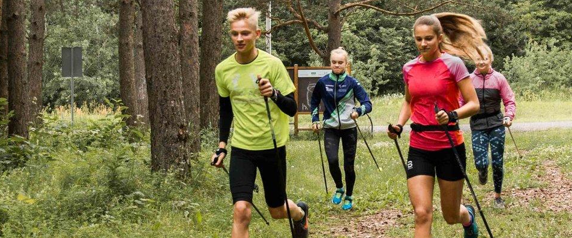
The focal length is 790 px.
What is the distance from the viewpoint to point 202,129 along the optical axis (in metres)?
17.7

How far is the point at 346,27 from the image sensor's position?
1788 inches

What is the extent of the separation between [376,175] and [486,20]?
14.3 m

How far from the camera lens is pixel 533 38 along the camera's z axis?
49.0 m

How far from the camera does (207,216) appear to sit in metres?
9.16

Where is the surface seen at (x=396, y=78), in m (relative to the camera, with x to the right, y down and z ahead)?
(6.90, -2.51, 48.68)

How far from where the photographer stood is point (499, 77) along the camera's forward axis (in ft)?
33.0

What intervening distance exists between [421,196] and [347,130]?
4174 millimetres

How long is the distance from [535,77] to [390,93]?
29.2 feet

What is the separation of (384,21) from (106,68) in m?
18.0

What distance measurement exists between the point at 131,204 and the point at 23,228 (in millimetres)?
1343

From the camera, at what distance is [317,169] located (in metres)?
13.7

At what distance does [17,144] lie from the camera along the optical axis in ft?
45.1

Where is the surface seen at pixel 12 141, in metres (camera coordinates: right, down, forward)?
(-4.71, 0.38, 13.86)

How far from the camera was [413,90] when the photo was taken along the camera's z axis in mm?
6165

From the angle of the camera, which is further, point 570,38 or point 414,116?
point 570,38

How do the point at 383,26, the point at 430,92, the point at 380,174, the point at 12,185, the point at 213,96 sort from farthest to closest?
the point at 383,26 > the point at 213,96 > the point at 380,174 > the point at 12,185 > the point at 430,92

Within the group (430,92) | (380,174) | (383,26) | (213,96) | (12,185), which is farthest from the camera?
(383,26)

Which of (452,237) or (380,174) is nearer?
(452,237)

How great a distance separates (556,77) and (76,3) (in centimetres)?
2749

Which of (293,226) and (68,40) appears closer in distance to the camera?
(293,226)

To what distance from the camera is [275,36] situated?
46.2m

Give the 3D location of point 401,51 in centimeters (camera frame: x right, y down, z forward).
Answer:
(710, -412, 4773)
